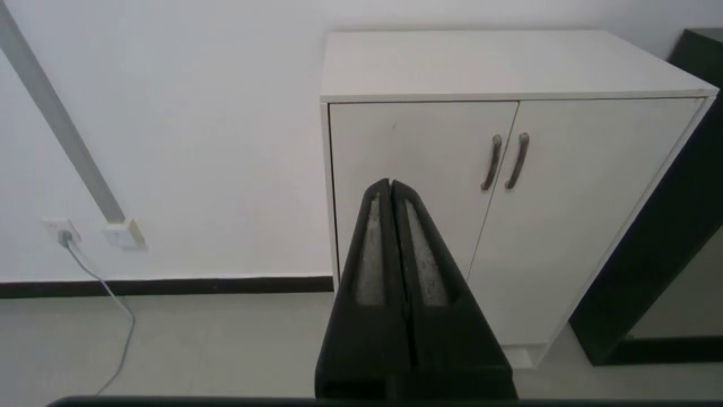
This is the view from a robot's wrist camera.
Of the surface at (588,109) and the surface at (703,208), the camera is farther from the surface at (703,208).
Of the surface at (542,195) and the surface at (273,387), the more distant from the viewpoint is the surface at (273,387).
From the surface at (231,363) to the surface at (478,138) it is 0.836 m.
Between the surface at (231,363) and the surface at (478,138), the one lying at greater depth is the surface at (231,363).
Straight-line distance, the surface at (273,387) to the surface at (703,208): 0.951 m.
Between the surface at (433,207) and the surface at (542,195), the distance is 0.165 m.
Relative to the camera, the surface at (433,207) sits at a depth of 0.552 m.
